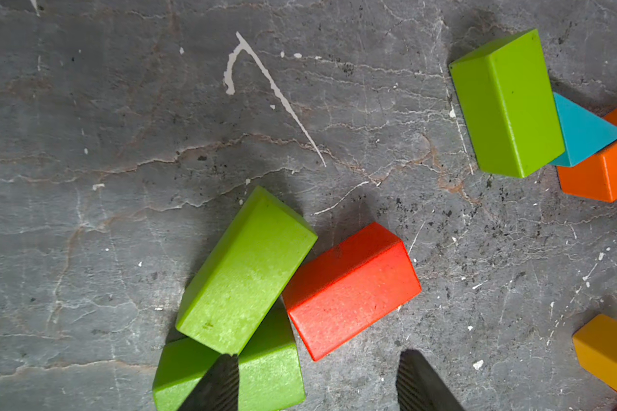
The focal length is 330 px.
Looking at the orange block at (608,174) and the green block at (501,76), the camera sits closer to the green block.
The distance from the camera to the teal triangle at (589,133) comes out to one hundred sixty-eight millimetres.
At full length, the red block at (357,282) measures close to fifty-nine millimetres.
